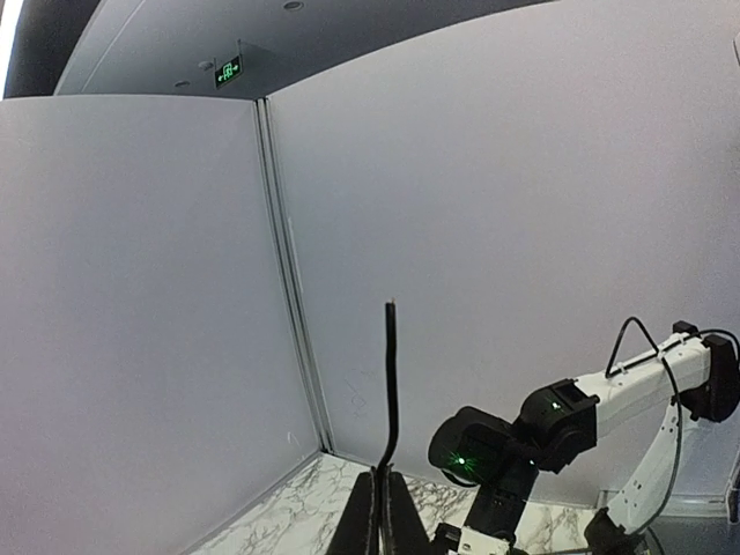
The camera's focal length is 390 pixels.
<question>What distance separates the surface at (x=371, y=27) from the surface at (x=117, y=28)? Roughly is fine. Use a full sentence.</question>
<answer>The Euclidean distance from the surface at (x=371, y=27) to the surface at (x=117, y=28) measures 1702 millimetres.</answer>
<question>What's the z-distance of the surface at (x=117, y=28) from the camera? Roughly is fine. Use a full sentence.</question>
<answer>The camera depth at the surface at (x=117, y=28) is 1611 millimetres.</answer>
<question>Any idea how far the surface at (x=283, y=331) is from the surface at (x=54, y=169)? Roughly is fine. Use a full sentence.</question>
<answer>The surface at (x=54, y=169) lies at a distance from the surface at (x=283, y=331) of about 640 millimetres.</answer>
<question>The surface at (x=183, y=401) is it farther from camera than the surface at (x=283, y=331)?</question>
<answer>no</answer>
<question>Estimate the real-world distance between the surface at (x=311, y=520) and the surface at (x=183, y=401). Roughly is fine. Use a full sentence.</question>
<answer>A string stretched from the surface at (x=311, y=520) to the surface at (x=183, y=401) would measure 372 millimetres.</answer>
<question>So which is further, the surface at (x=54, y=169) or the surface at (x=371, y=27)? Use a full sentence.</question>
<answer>Looking at the surface at (x=54, y=169) and the surface at (x=371, y=27), the one further back is the surface at (x=371, y=27).</answer>
